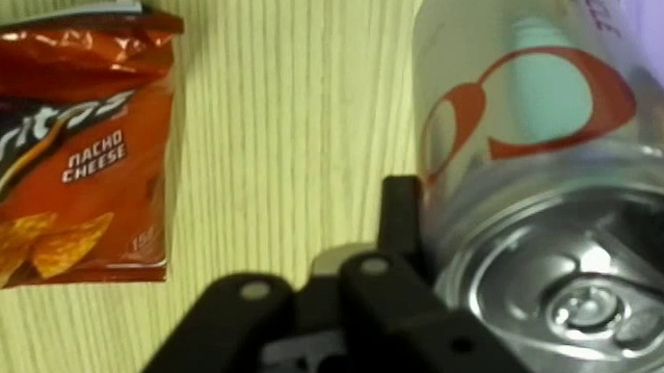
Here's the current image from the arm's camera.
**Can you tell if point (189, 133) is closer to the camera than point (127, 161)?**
no

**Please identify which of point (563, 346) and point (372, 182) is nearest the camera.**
point (563, 346)

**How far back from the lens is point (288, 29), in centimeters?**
30.3 cm

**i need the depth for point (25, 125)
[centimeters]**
24.6 cm

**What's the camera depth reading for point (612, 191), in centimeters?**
12.0 cm

